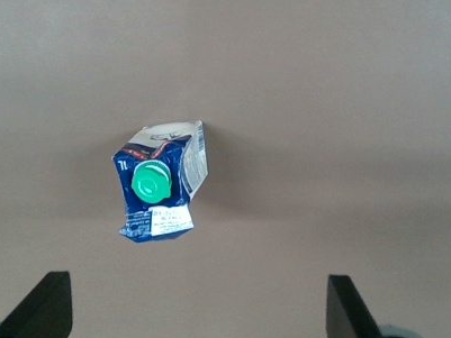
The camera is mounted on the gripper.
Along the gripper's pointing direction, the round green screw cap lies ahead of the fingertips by 20.2 cm.
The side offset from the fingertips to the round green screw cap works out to 5.3 cm left.
